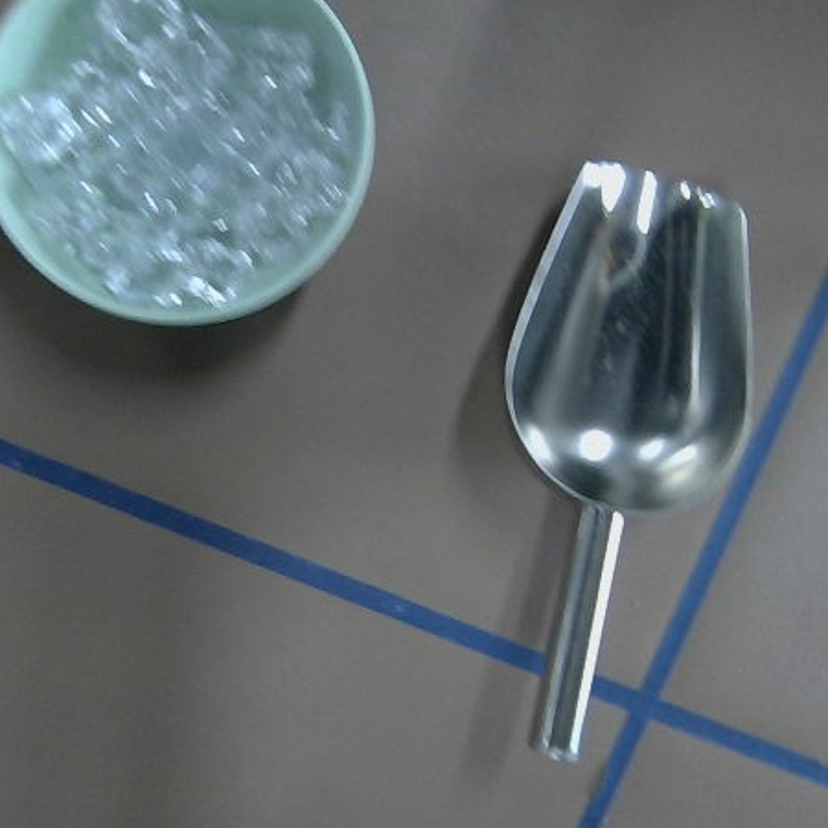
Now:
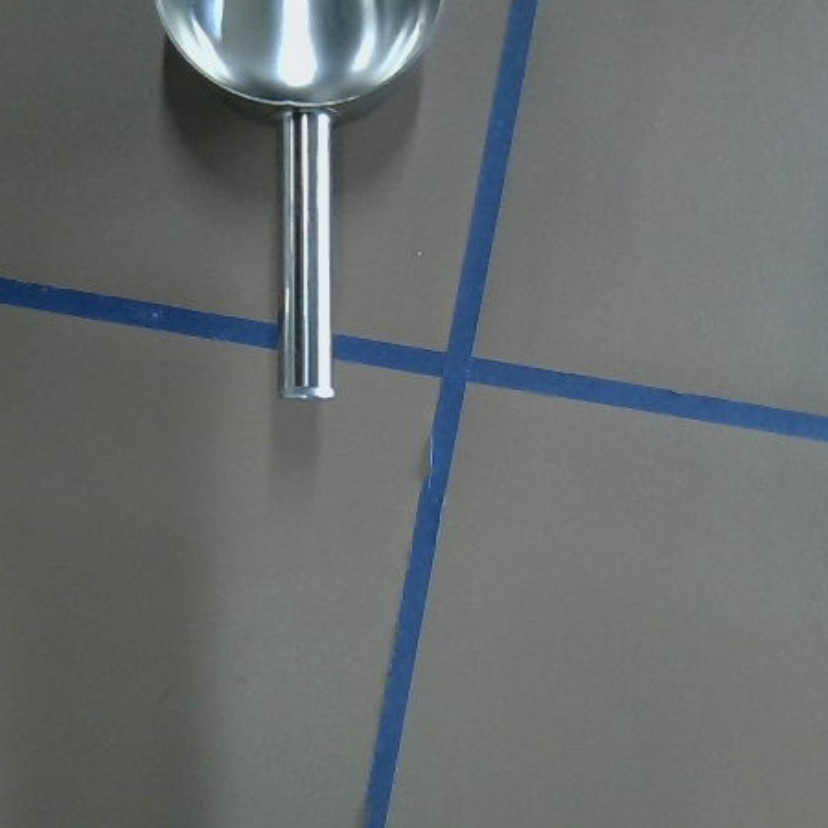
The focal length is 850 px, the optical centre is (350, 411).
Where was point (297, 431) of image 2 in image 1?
[494, 731]
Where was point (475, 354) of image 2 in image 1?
[662, 697]
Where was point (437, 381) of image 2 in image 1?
[623, 713]
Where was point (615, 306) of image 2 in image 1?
[786, 680]
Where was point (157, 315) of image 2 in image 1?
[401, 608]
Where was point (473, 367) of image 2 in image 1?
[657, 707]
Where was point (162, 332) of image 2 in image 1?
[402, 623]
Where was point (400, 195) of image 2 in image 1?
[632, 550]
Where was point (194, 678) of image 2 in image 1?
out of view
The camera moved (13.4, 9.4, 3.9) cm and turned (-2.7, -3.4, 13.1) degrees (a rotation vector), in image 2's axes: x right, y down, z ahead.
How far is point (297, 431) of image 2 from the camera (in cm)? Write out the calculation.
Same point in image 1: (494, 731)
Lens distortion: small
Without the rotation = (494, 731) rotated by (2.7, 3.4, -13.1) degrees = (608, 644)
Disparity in x = 608 - 297 = 311 px
Pixels from centre = 608 - 350 = 258 px
Depth = (focal length × move right - pixels from centre × move ahead) / disparity = (850 × 13.4 - 258 × 3.9) / 311 = (11390 - 1006.2) / 311 = 10383.8 / 311 = 33.4 cm
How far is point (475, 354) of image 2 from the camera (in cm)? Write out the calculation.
Same point in image 1: (662, 697)
Lens distortion: small
Without the rotation = (662, 697) rotated by (2.7, 3.4, -13.1) degrees = (769, 576)
Disparity in x = 769 - 475 = 294 px
Pixels from centre = 769 - 350 = 419 px
Depth = (focal length × move right - pixels from centre × move ahead) / disparity = (850 × 13.4 - 419 × 3.9) / 294 = (11390 - 1634.1) / 294 = 9755.9 / 294 = 33.2 cm
